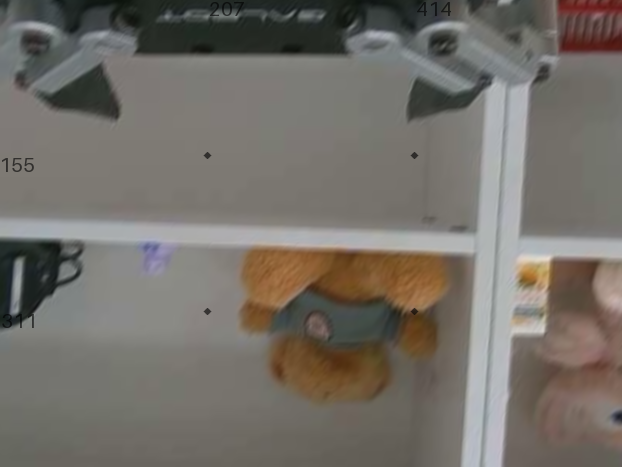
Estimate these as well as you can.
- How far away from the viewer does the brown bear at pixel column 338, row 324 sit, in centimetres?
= 67.3
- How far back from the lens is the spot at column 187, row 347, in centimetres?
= 80.1
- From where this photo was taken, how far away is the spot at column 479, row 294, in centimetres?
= 55.5
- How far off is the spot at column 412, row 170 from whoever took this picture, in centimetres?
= 78.6
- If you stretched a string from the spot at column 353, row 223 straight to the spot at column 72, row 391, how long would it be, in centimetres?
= 46.4
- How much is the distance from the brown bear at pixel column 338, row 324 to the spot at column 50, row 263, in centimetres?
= 31.7
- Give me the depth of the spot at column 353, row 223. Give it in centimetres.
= 62.3
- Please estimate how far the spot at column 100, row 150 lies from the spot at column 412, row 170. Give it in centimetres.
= 40.2
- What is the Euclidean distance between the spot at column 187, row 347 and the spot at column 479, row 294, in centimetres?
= 41.2
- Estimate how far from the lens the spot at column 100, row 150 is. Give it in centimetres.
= 77.8
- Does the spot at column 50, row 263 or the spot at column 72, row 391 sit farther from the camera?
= spot at column 72, row 391
